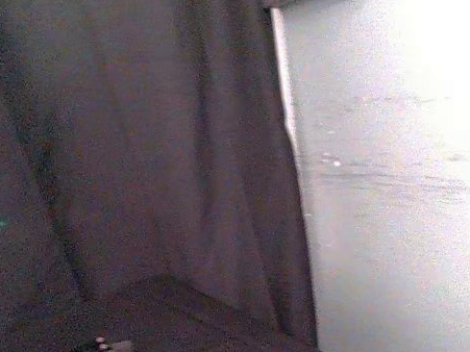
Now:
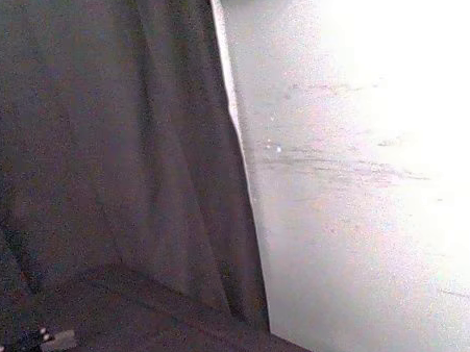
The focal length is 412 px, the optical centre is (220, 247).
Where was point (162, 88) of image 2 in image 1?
[219, 99]
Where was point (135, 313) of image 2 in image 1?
[187, 327]
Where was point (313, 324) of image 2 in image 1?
[366, 345]
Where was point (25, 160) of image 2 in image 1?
[84, 170]
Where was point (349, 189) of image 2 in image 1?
[413, 205]
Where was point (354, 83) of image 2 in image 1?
[424, 95]
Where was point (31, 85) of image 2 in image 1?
[93, 97]
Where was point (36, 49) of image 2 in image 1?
[100, 62]
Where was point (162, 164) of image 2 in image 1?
[215, 175]
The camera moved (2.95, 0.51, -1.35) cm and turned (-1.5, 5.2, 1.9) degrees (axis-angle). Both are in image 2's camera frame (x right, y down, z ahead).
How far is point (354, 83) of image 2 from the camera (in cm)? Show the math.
Match in image 1: (424, 95)
Lens distortion: small
Without the rotation = (424, 95) rotated by (1.5, -5.2, -1.9) degrees = (376, 83)
Shift in x = 376 - 354 = 22 px
Pixels from centre = 376 - 220 = 156 px
Depth = (focal length × move right - pixels from centre × move ahead) / shift = (412 × 2.95 - 156 × (-1.35)) / 22 = (1215.4 - (-210.6)) / 22 = 1426 / 22 = 64.8 cm
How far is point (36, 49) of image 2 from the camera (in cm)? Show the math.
Match in image 1: (100, 62)
Lens distortion: small
Without the rotation = (100, 62) rotated by (1.5, -5.2, -1.9) degrees = (50, 48)
Shift in x = 50 - 36 = 14 px
Pixels from centre = 50 - 220 = -170 px
Depth = (focal length × move right - pixels from centre × move ahead) / shift = (412 × 2.95 - (-170) × (-1.35)) / 14 = (1215.4 - 229.5) / 14 = 985.9 / 14 = 70.4 cm
